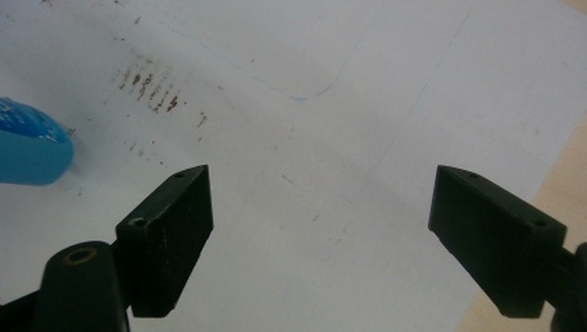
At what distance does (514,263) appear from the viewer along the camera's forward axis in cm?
6.8

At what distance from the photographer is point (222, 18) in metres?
0.286

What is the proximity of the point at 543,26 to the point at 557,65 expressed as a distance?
0.037 metres

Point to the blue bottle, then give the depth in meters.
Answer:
[32, 144], 0.209 meters

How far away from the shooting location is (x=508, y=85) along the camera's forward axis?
0.260 metres

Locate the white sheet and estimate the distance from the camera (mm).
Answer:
[332,89], 270 mm

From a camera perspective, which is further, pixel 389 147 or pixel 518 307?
pixel 389 147

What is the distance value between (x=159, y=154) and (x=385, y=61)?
22.1 cm

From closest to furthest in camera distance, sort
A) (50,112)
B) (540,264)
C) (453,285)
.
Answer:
(540,264), (453,285), (50,112)

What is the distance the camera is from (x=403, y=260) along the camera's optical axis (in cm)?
24.8

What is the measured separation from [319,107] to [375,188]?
3.43 inches

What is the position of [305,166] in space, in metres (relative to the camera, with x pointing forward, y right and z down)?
(0.264, 0.011, 0.001)

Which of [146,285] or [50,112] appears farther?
[50,112]

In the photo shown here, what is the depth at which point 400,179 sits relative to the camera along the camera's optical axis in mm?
256

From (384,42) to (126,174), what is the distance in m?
0.265

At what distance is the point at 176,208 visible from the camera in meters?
0.074

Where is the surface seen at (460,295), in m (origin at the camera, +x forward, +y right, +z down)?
(0.242, 0.135, 0.105)

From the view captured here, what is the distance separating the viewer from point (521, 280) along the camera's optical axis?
68 mm

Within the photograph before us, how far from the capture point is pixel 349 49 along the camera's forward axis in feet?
0.898
